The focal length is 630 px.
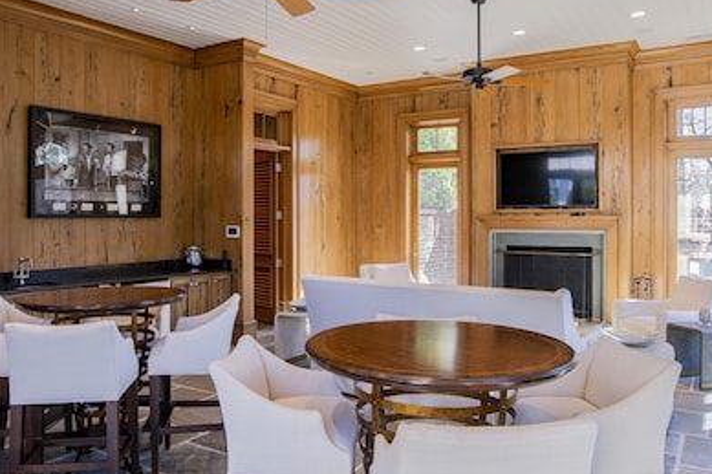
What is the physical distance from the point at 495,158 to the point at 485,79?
207 centimetres

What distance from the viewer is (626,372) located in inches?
88.5

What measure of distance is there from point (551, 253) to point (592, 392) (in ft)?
16.8

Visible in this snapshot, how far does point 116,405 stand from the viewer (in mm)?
2802

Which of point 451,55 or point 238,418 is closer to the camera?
point 238,418

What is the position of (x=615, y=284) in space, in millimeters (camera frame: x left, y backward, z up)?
(-2822, -7023, -513)

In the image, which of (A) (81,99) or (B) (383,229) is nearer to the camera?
(A) (81,99)

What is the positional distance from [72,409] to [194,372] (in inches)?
30.5

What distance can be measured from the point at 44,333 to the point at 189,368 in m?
0.79

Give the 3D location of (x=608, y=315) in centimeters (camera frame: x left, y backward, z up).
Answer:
(-278, -712, -86)

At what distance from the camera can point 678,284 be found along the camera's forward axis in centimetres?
612

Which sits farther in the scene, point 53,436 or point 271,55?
point 271,55

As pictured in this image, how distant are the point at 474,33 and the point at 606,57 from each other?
1691 millimetres

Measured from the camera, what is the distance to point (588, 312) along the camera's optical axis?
7.21 metres

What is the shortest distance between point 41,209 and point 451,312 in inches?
140

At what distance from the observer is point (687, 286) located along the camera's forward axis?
602 centimetres

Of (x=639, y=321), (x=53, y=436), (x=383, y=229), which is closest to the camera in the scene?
(x=53, y=436)

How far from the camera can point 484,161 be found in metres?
7.70

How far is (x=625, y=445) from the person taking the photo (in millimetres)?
1984

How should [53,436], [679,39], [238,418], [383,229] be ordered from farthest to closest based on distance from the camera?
[383,229]
[679,39]
[53,436]
[238,418]

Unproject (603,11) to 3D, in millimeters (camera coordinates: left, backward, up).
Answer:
(-2218, -5736, 2034)

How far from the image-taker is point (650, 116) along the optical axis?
7.06 meters

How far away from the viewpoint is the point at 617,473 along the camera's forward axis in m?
2.00
